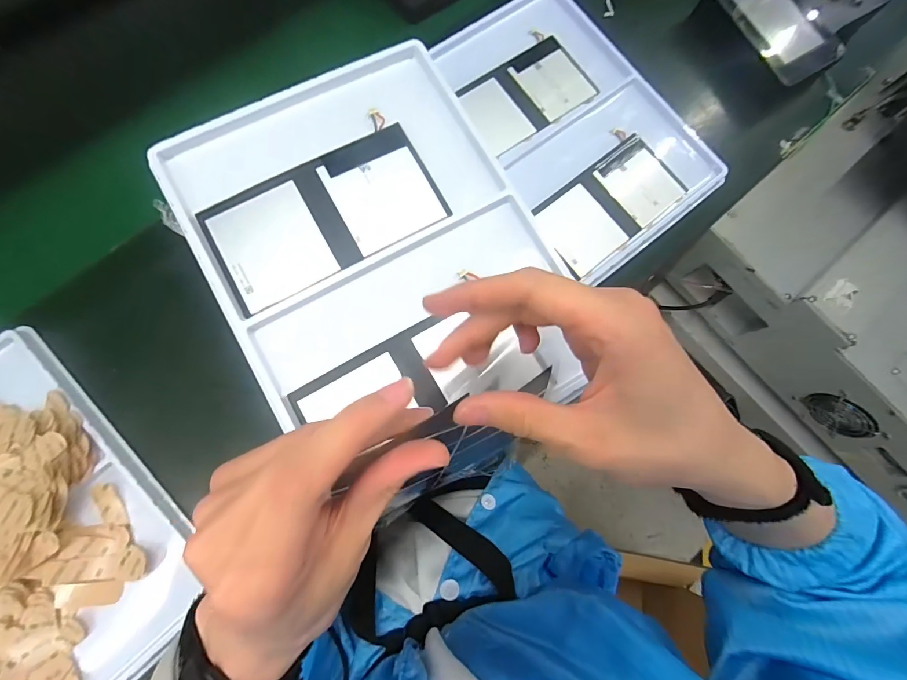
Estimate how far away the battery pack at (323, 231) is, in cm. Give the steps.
Edges: (220, 267), (425, 167)
Physical size ≈ 17.8 cm
Size in pixels = √((425 − 220)² + (267 − 167)²) = 228 px
Focal length ≈ 390 px
Depth = focal length × physical size / size in pixels = 390 × 17.8 / 228 = 30.4 cm
